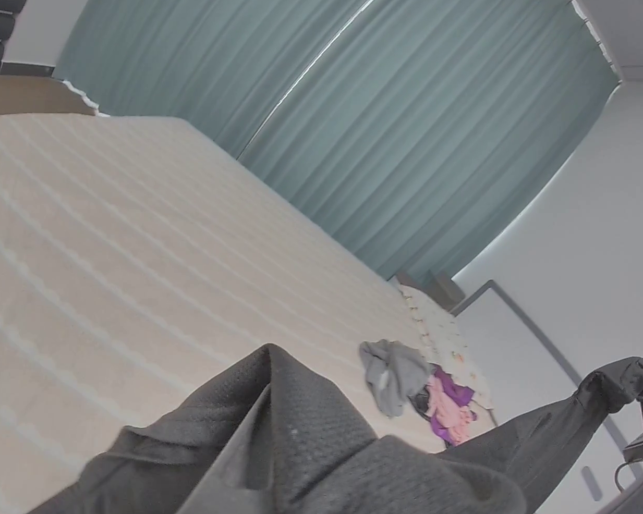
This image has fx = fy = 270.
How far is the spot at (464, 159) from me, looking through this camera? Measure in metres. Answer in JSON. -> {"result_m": 1.564}
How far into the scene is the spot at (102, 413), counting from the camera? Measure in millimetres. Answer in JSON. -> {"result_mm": 219}
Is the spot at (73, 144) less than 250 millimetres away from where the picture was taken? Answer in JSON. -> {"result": false}
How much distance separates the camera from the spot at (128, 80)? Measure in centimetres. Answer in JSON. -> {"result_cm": 129.1}
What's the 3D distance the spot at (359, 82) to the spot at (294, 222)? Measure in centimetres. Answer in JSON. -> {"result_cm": 92.9}
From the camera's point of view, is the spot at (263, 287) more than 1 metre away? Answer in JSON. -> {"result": false}
